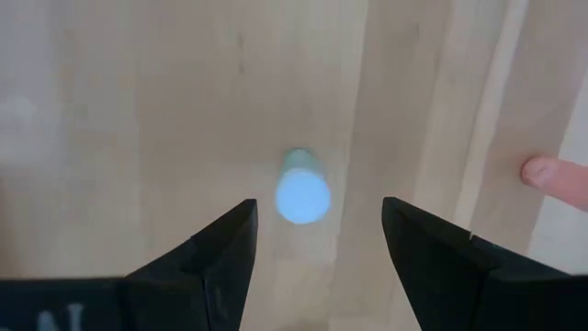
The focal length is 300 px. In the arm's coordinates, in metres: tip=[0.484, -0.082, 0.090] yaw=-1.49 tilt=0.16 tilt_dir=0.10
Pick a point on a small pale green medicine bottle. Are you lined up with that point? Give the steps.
Small pale green medicine bottle: at (301, 195)
Where the gripper would land: (314, 190)
Error right in the image: about -0.006 m
Error up in the image: about -0.003 m
Image right, in the arm's axes = (cos(yaw), sin(yaw)) = (cos(-1.49), sin(-1.49)) = (0.081, -0.997)
Image up, in the arm's axes = (-sin(yaw), cos(yaw)) = (0.997, 0.081)
Move = error right * image right + error up * image up = -0.006 * (0.081, -0.997) + (-0.003) * (0.997, 0.081) = (-0.003, 0.006) m
New position = tip + move = (0.484, -0.082) + (-0.003, 0.006) = (0.481, -0.076) m
Distance to move = sqrt((-0.003)^2 + 0.006^2) = 0.007 m
Lined up (within 0.02 m)? 0.007 < 0.02, so yes
